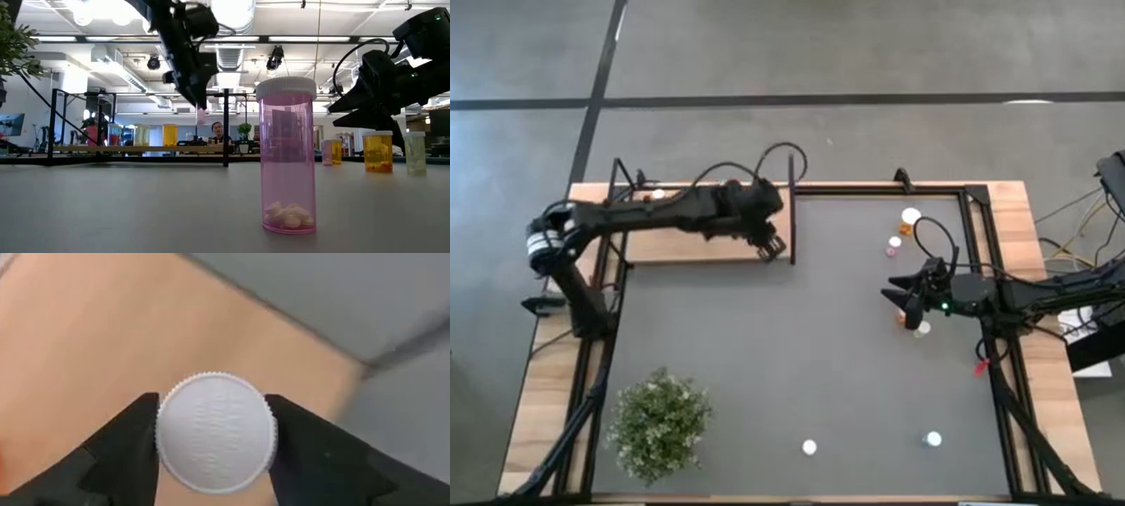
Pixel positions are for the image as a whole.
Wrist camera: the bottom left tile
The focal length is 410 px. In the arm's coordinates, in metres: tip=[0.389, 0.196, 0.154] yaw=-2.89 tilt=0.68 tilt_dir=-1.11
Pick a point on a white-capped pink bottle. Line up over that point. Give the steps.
White-capped pink bottle: pixel (215, 430)
Where the gripper would land: (213, 410)
Offset right in the image ≈ 0.002 m
Offset up in the image ≈ -0.008 m
Image right, in the arm's axes = (cos(yaw), sin(yaw)) = (cos(-2.89), sin(-2.89)) = (-0.969, -0.249)
Image up, in the arm's axes = (-sin(yaw), cos(yaw)) = (0.249, -0.969)
Move = offset right * image right + offset up * image up = 0.002 * (-0.969, -0.249) + (-0.008) * (0.249, -0.969) = (-0.004, 0.007) m
Target = tip + move = (0.389, 0.196) + (-0.004, 0.007) = (0.385, 0.203) m
Distance to move = sqrt((-0.004)^2 + 0.007^2) = 0.008 m
Lined up to begin with (within 0.02 m)? 0.008 < 0.02, so yes
